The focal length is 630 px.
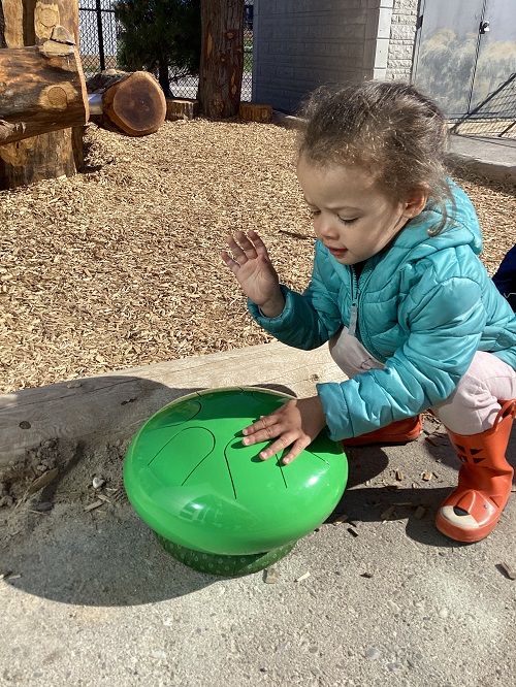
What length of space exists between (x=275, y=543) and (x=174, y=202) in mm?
4288

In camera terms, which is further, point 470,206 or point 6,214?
point 6,214

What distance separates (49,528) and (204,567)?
610 millimetres

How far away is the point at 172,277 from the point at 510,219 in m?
3.54

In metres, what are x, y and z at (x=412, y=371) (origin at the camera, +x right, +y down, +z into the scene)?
(0.45, 0.08, 1.84)

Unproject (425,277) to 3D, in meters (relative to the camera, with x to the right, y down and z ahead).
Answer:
(0.48, -0.19, 1.81)

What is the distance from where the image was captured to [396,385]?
182 cm

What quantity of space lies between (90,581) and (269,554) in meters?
0.58

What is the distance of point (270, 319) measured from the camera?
7.41 ft

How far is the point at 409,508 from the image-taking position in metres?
2.35

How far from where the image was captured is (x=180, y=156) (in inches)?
291

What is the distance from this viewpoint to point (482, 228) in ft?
18.5

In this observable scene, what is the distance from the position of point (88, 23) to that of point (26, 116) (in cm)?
1472

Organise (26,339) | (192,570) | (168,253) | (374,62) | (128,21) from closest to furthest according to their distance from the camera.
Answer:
(192,570) < (26,339) < (168,253) < (374,62) < (128,21)

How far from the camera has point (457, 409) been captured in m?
2.00

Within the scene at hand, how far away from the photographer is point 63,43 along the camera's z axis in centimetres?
286

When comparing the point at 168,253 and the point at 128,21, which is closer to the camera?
the point at 168,253

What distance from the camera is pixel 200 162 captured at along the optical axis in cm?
718

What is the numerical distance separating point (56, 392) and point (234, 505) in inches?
45.7

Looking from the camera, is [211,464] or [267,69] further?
[267,69]

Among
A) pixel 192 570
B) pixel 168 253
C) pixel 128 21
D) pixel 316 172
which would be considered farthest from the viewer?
pixel 128 21

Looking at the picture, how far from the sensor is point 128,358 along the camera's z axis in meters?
3.19

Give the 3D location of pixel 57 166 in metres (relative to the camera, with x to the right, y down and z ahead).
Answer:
(-1.73, -1.52, 5.41)
